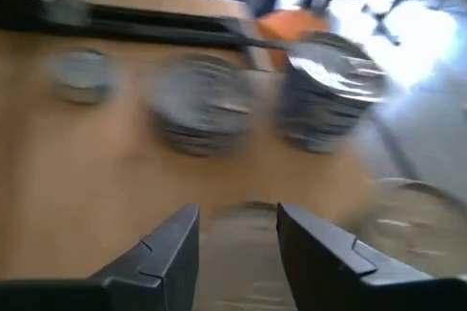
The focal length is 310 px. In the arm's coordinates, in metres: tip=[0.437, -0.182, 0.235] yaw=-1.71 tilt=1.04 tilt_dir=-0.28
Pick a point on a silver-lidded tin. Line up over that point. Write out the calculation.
Silver-lidded tin: at (335, 81)
Where the gripper would land: (207, 271)
Gap right in the image ~ 0.085 m
Gap up in the image ~ 0.129 m
Image right, in the arm's axes = (cos(yaw), sin(yaw)) = (cos(-1.71), sin(-1.71)) = (-0.139, -0.990)
Image up, in the arm's axes = (-sin(yaw), cos(yaw)) = (0.990, -0.139)
Move = gap right * image right + gap up * image up = 0.085 * (-0.139, -0.990) + 0.129 * (0.990, -0.139) = (0.116, -0.102) m
Target = tip + move = (0.437, -0.182) + (0.116, -0.102) = (0.553, -0.284) m
Distance to move = sqrt(0.116**2 + (-0.102)**2) = 0.154 m
Lined up before the move (within 0.02 m)? 0.154 >= 0.02, so no
